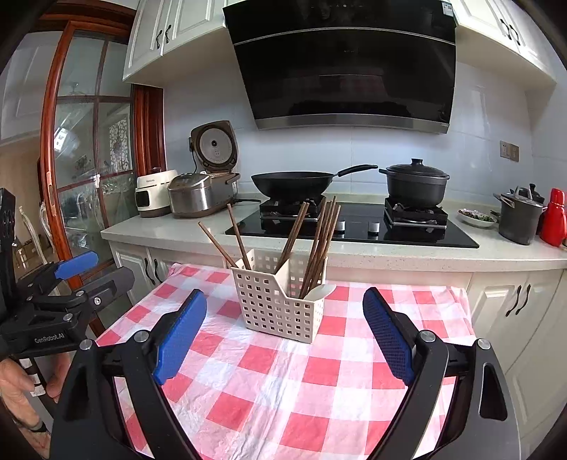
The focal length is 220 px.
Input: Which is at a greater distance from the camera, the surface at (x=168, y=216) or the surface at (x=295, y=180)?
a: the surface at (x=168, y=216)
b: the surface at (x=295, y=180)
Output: a
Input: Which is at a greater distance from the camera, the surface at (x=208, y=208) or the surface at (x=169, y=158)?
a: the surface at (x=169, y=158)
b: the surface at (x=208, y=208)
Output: a
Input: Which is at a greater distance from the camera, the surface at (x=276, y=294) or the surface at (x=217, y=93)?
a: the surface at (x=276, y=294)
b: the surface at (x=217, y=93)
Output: b
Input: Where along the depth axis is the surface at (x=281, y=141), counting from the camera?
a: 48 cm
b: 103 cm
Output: b
